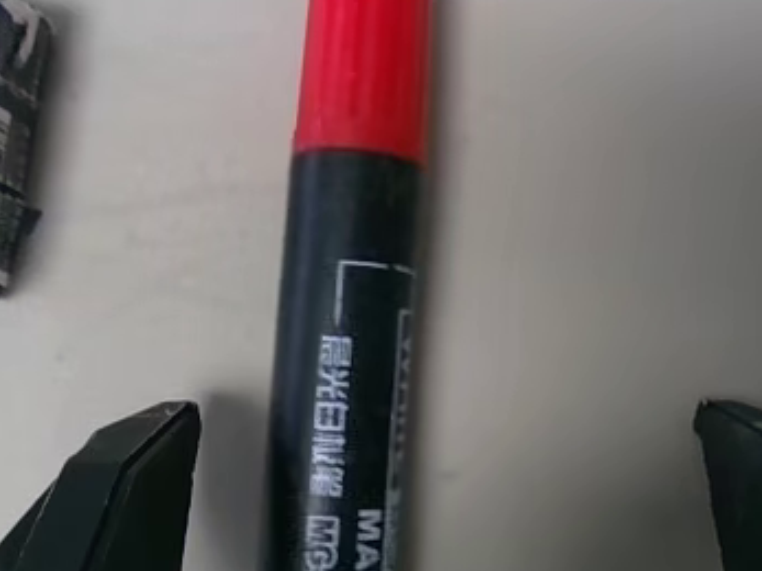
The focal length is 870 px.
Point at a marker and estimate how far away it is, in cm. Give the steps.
Position in the image: (337, 449)
Opposite edges: (278, 329), (412, 340)
Size in pixels = sqrt((412 - 278)^2 + (340 - 329)^2) = 134 px
True size: about 1.8 cm
Depth = focal length * true size / size in pixels = 870 * 1.8 / 134 = 11.7 cm
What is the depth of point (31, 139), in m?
0.127
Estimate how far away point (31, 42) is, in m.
0.119
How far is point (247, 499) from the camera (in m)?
0.127
